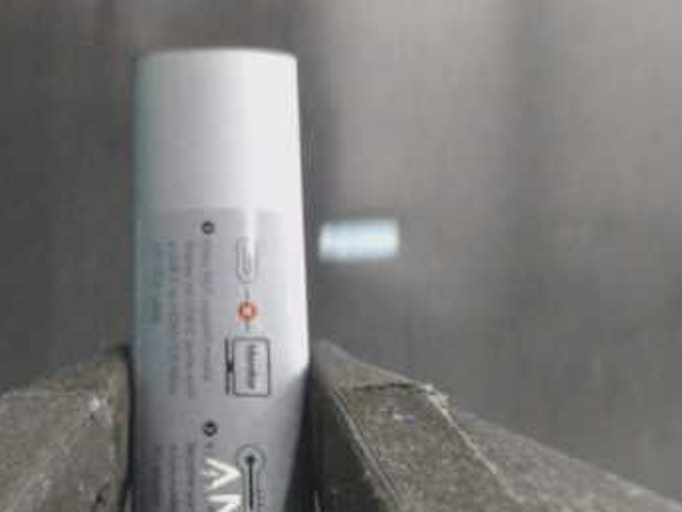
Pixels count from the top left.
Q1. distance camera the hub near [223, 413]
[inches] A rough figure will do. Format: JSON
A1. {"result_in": 6}

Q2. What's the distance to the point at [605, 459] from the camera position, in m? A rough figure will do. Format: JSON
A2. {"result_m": 0.30}

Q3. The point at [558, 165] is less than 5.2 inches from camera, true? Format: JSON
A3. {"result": false}

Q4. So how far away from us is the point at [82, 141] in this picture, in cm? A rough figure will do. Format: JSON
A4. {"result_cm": 29}

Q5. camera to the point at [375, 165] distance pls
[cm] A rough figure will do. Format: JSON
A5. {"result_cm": 30}

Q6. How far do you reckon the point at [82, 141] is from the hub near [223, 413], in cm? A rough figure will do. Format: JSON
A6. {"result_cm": 16}

